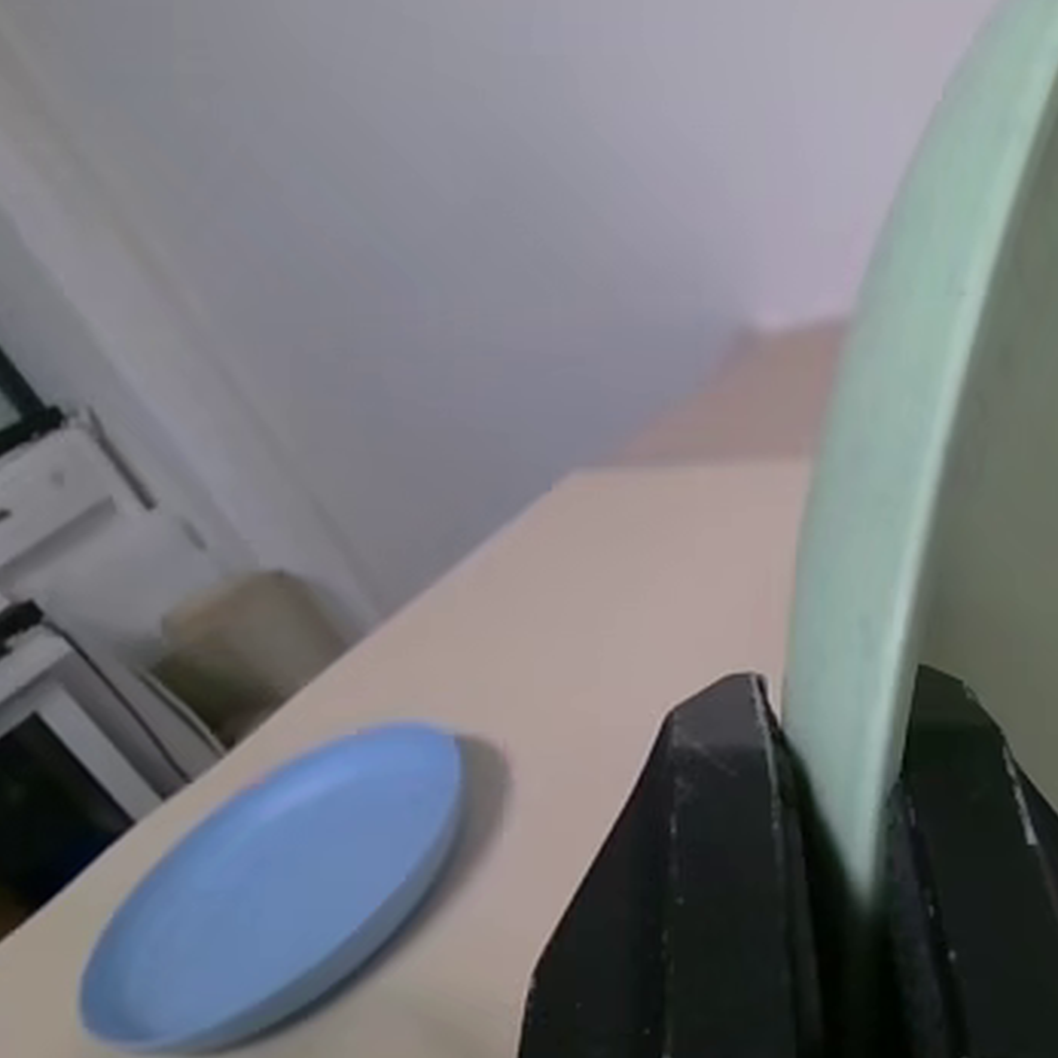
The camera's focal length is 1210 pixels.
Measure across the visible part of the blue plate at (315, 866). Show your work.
Actual size ≈ 19.0 cm
Endpoints: (99, 1039), (459, 752)
Apparent size = √((459 - 99)² + (1039 - 752)²) = 460 px
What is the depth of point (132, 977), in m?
0.537
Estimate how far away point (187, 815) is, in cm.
68.7
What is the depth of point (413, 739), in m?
0.593
